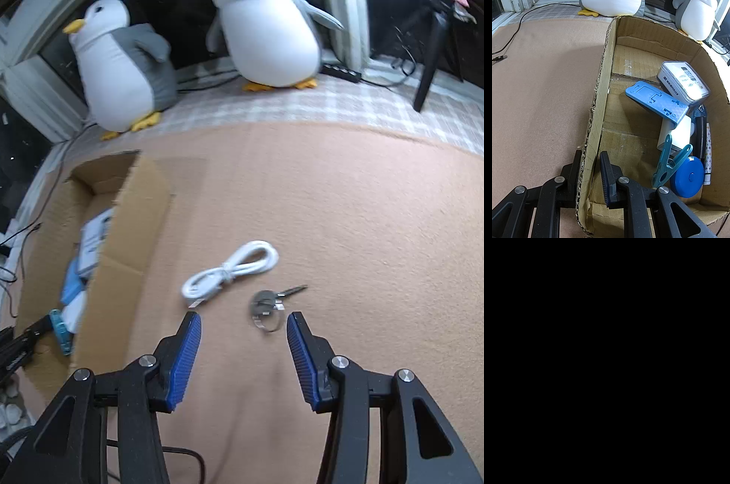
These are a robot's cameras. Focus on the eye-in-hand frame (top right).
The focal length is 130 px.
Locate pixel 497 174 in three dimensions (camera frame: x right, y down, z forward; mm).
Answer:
(-135, 70, 104)

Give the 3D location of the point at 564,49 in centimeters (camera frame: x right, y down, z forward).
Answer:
(-7.8, -12.1, 19.5)

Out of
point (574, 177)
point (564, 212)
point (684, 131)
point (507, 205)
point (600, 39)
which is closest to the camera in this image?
point (507, 205)

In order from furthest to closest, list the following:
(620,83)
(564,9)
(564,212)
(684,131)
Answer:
(564,9) → (620,83) → (684,131) → (564,212)

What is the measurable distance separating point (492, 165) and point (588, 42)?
0.250 metres

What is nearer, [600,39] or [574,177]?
[574,177]

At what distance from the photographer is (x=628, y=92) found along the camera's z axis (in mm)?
160

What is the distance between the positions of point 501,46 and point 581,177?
328 mm

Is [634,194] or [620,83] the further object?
[620,83]

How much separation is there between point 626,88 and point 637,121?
0.157ft

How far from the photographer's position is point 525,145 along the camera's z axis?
127 mm

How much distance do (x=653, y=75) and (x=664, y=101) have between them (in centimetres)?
6.3

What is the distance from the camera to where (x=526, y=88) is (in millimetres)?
155

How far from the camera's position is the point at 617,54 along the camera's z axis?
0.642 feet

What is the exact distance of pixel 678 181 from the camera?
0.119 meters

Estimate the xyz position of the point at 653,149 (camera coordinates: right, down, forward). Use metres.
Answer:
(0.049, 0.034, 0.143)

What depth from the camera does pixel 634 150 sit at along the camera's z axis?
139 millimetres

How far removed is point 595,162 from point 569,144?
3.7 centimetres

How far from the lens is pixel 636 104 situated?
0.164 meters

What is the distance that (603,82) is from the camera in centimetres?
11.8

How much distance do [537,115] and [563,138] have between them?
46 millimetres

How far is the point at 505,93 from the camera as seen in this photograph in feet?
0.480

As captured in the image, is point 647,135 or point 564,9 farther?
point 564,9
